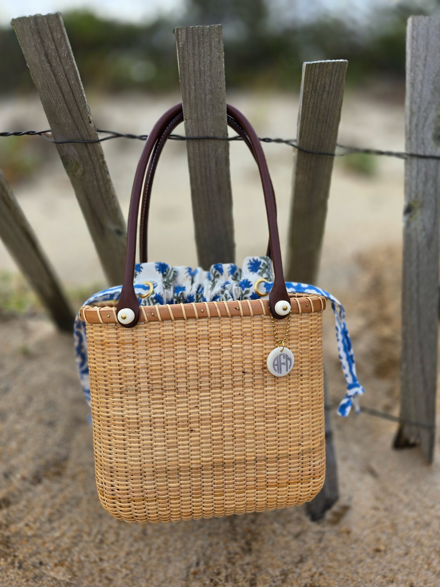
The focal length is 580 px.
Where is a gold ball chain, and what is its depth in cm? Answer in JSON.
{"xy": [275, 336], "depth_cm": 58.5}
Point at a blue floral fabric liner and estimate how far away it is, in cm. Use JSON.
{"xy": [222, 291], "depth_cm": 64.5}
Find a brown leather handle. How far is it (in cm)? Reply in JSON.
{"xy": [136, 199], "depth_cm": 59.4}
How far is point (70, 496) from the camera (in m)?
0.77
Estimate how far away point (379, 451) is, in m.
0.88
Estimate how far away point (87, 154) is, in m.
0.67
